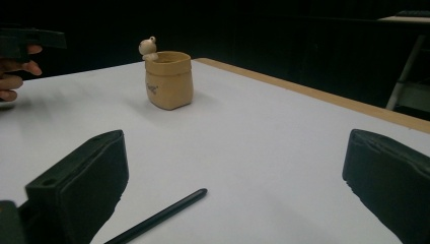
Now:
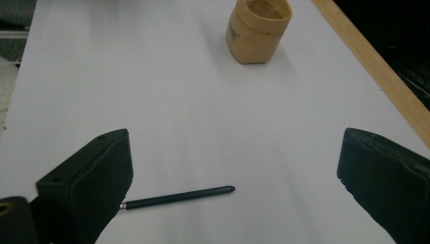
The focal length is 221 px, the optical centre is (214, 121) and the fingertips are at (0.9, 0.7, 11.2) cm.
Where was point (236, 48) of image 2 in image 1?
[160, 99]
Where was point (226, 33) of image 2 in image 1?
[147, 95]
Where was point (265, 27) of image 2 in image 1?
[173, 70]
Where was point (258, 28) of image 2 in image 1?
[168, 73]
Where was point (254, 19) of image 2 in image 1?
[162, 67]
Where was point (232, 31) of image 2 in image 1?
[150, 87]
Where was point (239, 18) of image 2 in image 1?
[151, 73]
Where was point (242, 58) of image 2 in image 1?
[168, 104]
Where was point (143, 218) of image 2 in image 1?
out of view
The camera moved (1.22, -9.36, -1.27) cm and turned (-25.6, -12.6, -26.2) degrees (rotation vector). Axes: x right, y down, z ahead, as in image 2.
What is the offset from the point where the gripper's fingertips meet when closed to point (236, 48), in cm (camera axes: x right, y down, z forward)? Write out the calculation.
Same point in image 1: (160, 99)
Lens distortion: small
Corrected for the turn = (160, 99) rotated by (25.6, 12.6, 26.2) degrees = (246, -23)
Disparity in y = -23 - 48 = -71 px
Pixels from centre = -23 - 121 = -144 px
Depth = (focal length * move down - pixels from centre * move ahead) / disparity = (221 * (-9.36) - (-144) * (-1.27)) / (-71) = (-2068.56 - 182.88) / (-71) = -2251.44 / (-71) = 31.7 cm
Right of the camera = (x - centre x) * depth / focal length = (236 - 214) * 31.7 / 221 = 3.2 cm
Down from the camera = (y - centre y) * depth / focal length = (48 - 121) * 31.7 / 221 = -10.5 cm
Offset = (right, down, depth) - fingertips = (3.2, -10.5, 31.7) - (0.9, 0.7, 11.2) = (2.3, -11.2, 20.5) cm
Is that point where the fingertips would close? no
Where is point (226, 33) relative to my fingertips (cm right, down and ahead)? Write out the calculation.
Same point in image 1: (147, 95)
Lens distortion: small
Corrected for the turn = (147, 95) rotated by (25.6, 12.6, 26.2) degrees = (235, -34)
Disparity in y = -34 - 33 = -67 px
Pixels from centre = -34 - 121 = -155 px
Depth = (focal length * move down - pixels from centre * move ahead) / disparity = (221 * (-9.36) - (-155) * (-1.27)) / (-67) = (-2068.56 - 196.85) / (-67) = -2265.41 / (-67) = 33.8 cm
Right of the camera = (x - centre x) * depth / focal length = (226 - 214) * 33.8 / 221 = 1.8 cm
Down from the camera = (y - centre y) * depth / focal length = (33 - 121) * 33.8 / 221 = -13.5 cm
Offset = (right, down, depth) - fingertips = (1.8, -13.5, 33.8) - (0.9, 0.7, 11.2) = (0.9, -14.2, 22.6) cm
Is that point where the fingertips would close? no
